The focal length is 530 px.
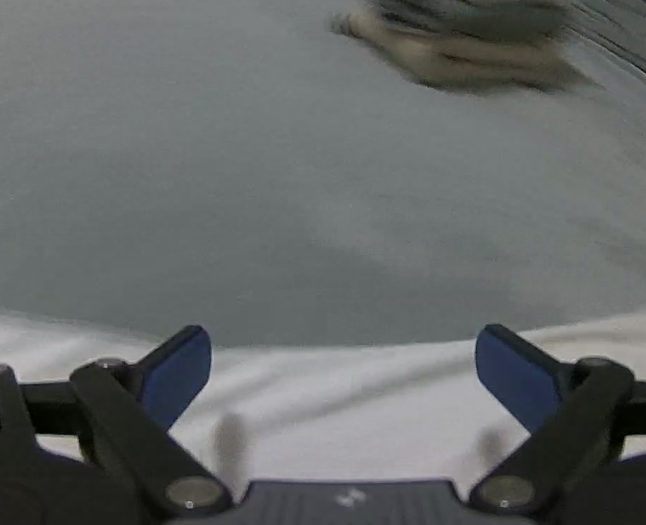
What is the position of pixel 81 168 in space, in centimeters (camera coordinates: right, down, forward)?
(-14.2, -5.2, 28.3)

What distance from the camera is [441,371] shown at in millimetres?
199

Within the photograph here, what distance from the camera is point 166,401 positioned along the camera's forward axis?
115 mm

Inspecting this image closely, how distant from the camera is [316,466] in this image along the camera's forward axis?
16.6cm

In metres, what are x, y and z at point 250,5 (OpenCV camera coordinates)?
(-0.094, -0.314, 0.591)

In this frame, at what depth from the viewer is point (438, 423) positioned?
0.598ft

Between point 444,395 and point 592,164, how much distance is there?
282mm

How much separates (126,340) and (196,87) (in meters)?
0.252

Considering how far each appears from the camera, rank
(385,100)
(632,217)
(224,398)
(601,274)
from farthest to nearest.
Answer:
(385,100) → (632,217) → (601,274) → (224,398)

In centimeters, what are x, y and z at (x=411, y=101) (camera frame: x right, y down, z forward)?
(7.4, -13.5, 42.4)

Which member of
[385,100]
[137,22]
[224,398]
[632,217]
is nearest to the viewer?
[224,398]

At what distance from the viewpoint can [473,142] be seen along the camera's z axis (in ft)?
1.247

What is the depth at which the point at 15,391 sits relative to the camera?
0.081 meters

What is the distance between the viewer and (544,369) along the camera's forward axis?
0.357 feet

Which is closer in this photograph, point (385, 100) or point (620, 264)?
point (620, 264)

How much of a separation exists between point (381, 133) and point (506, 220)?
4.59 inches

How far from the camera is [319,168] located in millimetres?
318

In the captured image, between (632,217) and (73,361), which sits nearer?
(73,361)

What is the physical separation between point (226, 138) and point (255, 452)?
220mm

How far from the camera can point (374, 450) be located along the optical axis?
0.172 m

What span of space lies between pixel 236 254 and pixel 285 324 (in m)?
0.048

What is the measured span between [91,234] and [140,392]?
16.4 centimetres
